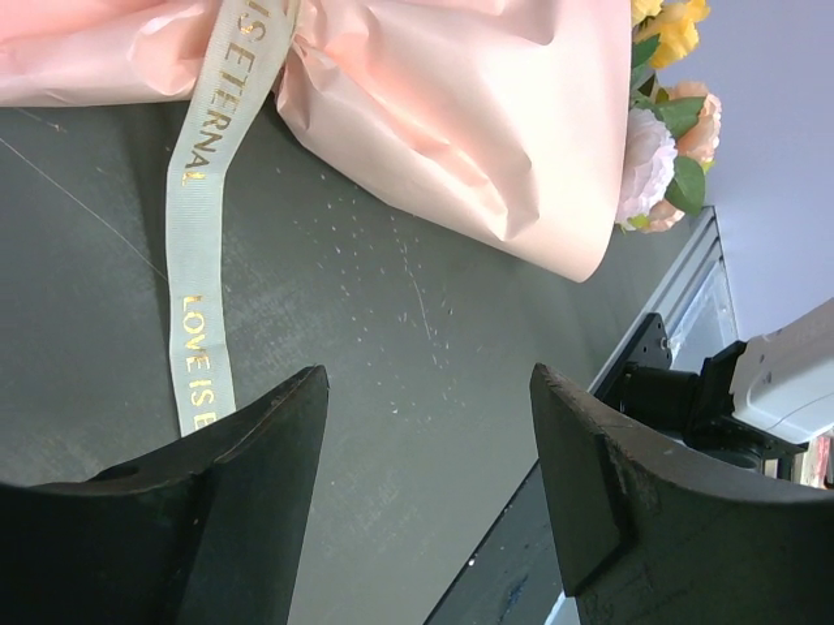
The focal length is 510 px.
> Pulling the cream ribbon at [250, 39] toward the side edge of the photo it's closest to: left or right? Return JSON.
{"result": "left"}
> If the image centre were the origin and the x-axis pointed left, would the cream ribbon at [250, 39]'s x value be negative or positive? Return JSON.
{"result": "positive"}
